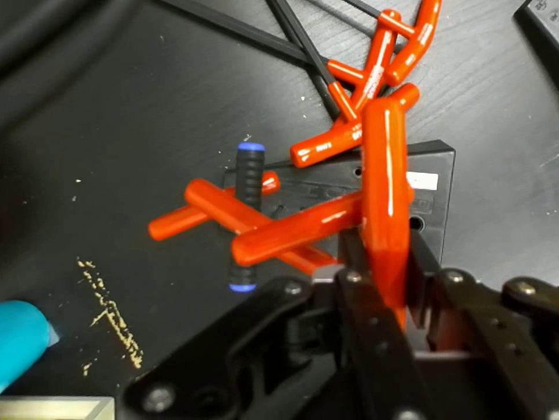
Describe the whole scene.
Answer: Several tools with glossy orange T-shaped handles are scattered on a dark tabletop, some lying across a flat black object. A black ribbed cylinder lies among them, with tan crumbs and a teal object off to the left. Black mechanical parts fill the lower part of the view.
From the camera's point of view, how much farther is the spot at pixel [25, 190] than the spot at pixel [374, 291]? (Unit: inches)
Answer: 11.2
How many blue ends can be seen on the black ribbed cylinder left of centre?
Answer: It has two blue ends.
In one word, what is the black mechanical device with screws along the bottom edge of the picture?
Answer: Gripper
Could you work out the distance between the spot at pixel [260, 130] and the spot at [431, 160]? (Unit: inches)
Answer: 6.0
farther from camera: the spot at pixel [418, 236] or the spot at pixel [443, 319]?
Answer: spot at pixel [418, 236]
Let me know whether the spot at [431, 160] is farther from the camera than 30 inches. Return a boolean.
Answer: False
